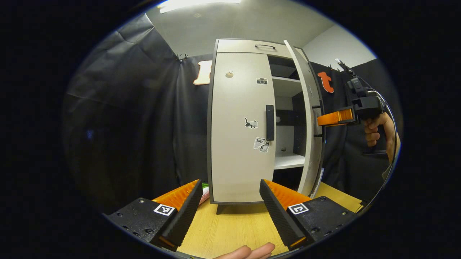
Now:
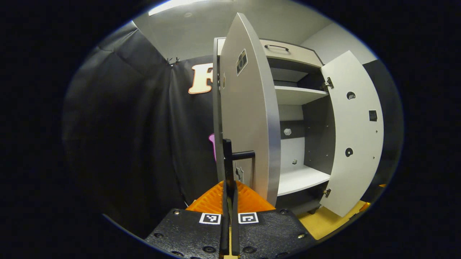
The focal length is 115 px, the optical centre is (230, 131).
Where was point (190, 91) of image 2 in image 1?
[194, 82]
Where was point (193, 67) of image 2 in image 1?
[199, 63]
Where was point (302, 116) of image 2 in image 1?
[292, 107]
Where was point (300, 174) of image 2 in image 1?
[285, 159]
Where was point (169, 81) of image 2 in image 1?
[178, 73]
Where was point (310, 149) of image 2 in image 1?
[298, 137]
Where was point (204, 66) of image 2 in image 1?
[208, 62]
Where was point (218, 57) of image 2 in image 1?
[217, 53]
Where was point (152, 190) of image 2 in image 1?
[149, 163]
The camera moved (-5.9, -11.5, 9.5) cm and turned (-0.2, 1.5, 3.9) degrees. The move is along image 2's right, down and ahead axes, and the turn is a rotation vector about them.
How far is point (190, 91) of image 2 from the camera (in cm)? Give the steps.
Match in image 1: (194, 82)
Lens distortion: too large to triangulate
Depth ≈ 76.6 cm
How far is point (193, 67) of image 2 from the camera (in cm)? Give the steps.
Match in image 1: (199, 63)
Lens distortion: too large to triangulate
Depth ≈ 76.1 cm
